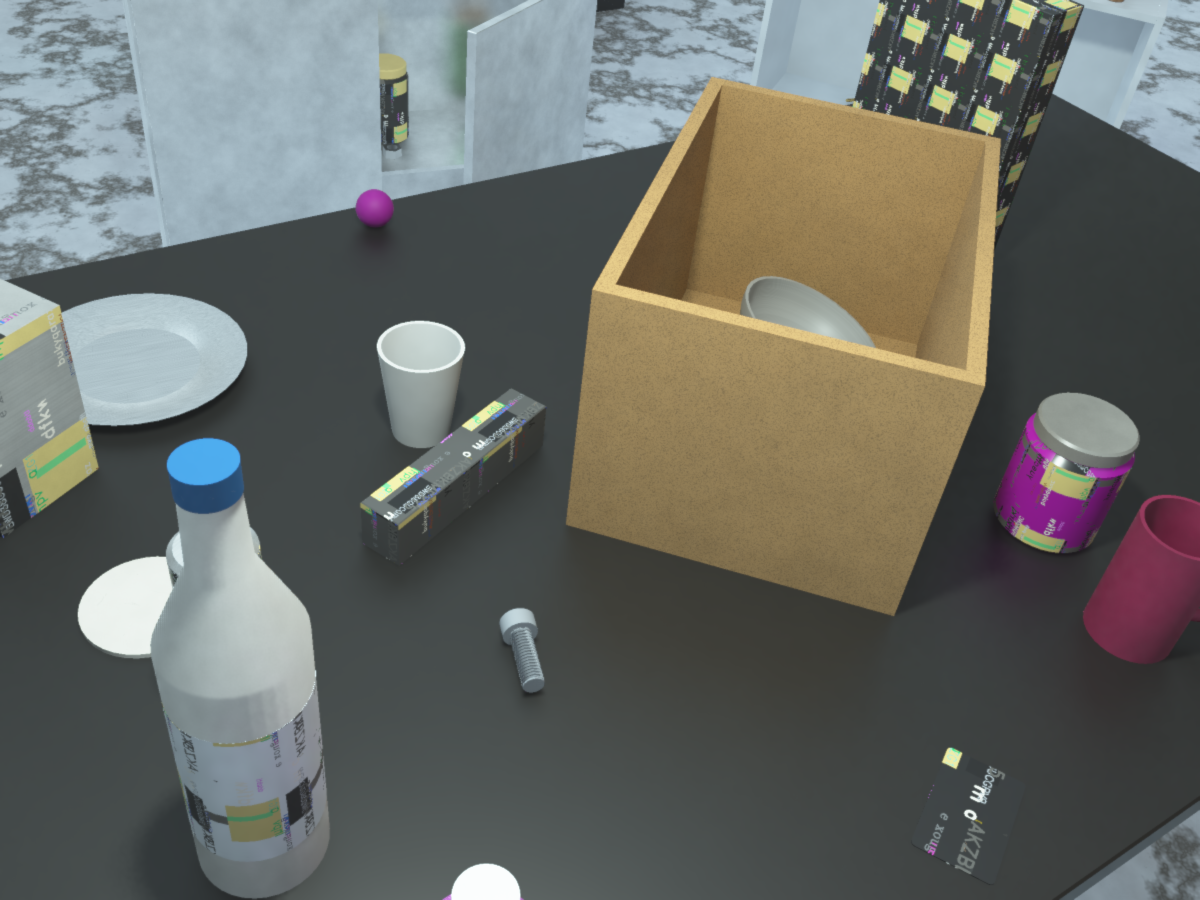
For the bolt at (523, 646) versus the plate at (151, 356), the deeper object is the plate.
In this photo, of pixel (1105, 546) and the bottle at (239, 690), the one closer to the camera is the bottle at (239, 690).
Comparing how far pixel (42, 424) and pixel (738, 283) are from the camera, the nearer is pixel (42, 424).
The range from the camera to the jar at (1066, 472) is 90 centimeters.
The camera sees pixel (1128, 503) at a depth of 101 centimeters.
The camera is separated from pixel (911, 209) by 108 centimeters.
